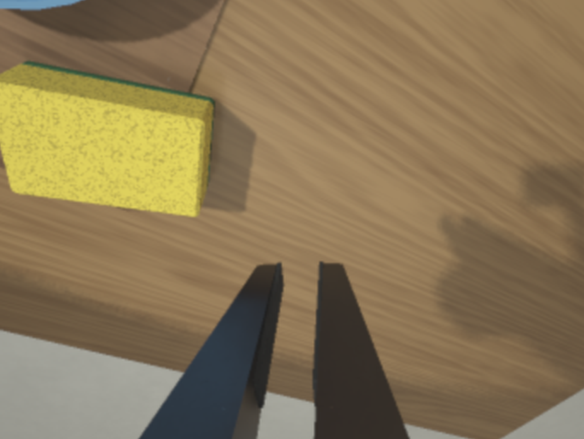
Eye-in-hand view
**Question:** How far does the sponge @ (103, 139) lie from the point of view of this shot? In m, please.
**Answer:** 0.218 m.

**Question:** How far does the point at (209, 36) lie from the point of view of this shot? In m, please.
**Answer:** 0.219 m.

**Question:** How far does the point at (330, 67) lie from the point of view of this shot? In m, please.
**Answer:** 0.230 m.

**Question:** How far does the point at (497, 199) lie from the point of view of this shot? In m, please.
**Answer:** 0.289 m.

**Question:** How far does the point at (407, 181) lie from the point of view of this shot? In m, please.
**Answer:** 0.280 m.

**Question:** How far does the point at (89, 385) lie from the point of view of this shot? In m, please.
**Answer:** 2.063 m.

